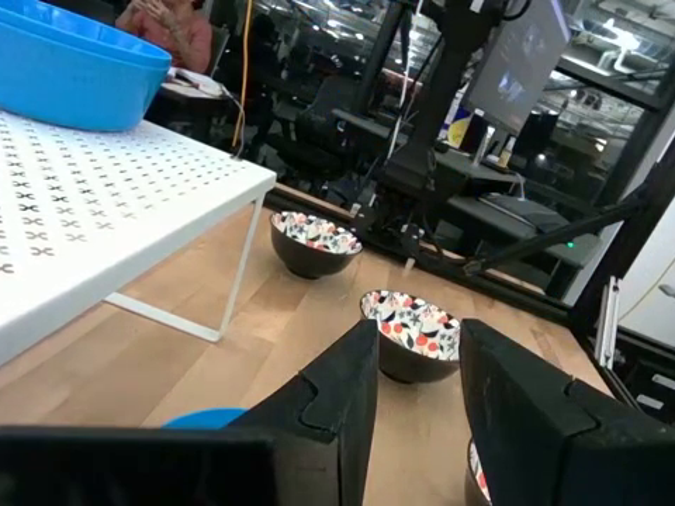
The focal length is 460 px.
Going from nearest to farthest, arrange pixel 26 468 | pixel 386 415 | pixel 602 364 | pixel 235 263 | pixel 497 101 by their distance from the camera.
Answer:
pixel 26 468
pixel 386 415
pixel 235 263
pixel 602 364
pixel 497 101

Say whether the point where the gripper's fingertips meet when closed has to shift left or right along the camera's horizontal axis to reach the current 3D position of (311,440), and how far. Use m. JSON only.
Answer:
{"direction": "left", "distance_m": 0.020}

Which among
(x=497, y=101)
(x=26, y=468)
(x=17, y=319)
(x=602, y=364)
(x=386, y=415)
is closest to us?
(x=26, y=468)

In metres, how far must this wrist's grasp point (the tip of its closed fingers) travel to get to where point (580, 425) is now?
0.054

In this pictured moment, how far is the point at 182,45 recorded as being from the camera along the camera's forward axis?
233.9 cm

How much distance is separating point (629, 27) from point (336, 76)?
1915 millimetres

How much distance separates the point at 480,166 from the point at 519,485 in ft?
4.464

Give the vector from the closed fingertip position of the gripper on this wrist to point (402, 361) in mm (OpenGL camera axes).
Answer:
(40, -75, -286)

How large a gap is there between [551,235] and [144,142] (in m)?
0.677

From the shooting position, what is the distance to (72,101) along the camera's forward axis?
9.74 inches

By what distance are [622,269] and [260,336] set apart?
62.2 centimetres

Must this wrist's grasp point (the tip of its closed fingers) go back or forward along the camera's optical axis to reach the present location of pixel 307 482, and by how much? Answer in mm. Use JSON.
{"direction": "back", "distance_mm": 62}

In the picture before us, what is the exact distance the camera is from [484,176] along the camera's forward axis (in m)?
1.246

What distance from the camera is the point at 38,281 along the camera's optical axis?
0.138 m

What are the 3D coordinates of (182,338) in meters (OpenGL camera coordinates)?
(-0.129, -0.071, -0.389)

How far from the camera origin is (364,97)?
7.068ft

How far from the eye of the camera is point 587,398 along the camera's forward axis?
0.206ft

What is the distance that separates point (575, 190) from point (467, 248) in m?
2.329

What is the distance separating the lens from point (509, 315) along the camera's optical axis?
2.378 feet

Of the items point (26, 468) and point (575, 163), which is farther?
point (575, 163)

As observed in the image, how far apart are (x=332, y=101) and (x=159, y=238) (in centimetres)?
286.7

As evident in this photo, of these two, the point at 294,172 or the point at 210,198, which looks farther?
the point at 294,172

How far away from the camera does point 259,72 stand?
3.089m

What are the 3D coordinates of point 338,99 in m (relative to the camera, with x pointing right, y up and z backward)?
(0.010, 0.977, -2.908)

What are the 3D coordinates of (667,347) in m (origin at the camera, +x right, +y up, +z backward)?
(0.598, -0.172, -0.779)

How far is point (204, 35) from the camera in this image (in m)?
2.420

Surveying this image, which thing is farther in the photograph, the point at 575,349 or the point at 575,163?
the point at 575,163
